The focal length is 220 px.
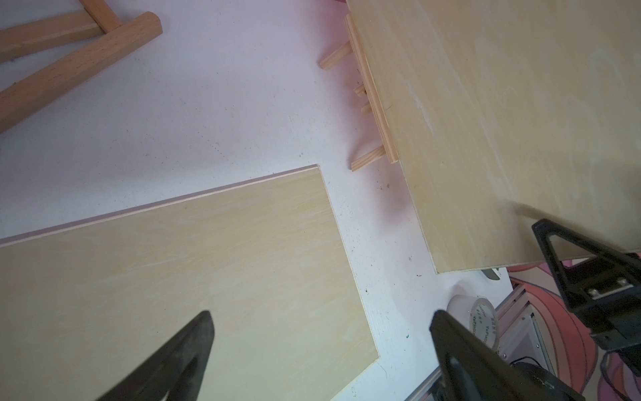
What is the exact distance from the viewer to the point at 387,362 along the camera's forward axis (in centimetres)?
36.1

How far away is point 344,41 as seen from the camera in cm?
45.8

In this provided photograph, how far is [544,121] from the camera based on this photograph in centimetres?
24.6

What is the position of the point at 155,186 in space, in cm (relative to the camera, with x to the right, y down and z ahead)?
(-19.5, -1.2, 26.4)

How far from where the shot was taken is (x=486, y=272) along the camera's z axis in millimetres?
508

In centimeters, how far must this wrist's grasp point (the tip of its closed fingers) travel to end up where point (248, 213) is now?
23.2

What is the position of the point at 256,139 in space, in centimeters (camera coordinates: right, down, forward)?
(-9.6, -8.0, 33.3)

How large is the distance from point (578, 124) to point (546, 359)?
2.117ft

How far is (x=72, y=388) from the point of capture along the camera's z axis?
203 mm

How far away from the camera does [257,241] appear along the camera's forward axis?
0.990ft

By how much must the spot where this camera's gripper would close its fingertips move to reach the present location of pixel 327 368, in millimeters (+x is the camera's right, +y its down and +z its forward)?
(8, 173, 217)

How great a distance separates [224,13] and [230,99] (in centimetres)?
13.6

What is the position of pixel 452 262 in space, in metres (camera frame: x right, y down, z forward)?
(0.190, 0.088, 0.325)

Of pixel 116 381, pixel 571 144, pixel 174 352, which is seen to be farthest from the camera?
pixel 571 144

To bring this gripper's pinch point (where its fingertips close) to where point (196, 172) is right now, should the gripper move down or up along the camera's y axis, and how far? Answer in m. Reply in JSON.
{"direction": "up", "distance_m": 0.080}

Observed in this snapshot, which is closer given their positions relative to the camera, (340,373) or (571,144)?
(571,144)

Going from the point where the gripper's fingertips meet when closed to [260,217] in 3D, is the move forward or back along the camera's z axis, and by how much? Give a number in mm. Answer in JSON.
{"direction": "forward", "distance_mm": 214}

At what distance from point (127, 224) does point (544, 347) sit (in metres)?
0.92

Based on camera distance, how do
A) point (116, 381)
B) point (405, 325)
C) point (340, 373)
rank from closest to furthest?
1. point (116, 381)
2. point (340, 373)
3. point (405, 325)

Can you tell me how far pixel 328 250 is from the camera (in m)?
0.35

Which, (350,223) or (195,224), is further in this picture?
(350,223)

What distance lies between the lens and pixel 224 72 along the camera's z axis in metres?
0.33

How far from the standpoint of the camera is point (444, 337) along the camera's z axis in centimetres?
8.6

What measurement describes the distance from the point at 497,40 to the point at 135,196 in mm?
444

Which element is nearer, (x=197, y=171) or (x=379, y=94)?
(x=197, y=171)

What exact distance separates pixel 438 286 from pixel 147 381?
0.49 meters

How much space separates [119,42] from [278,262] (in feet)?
1.00
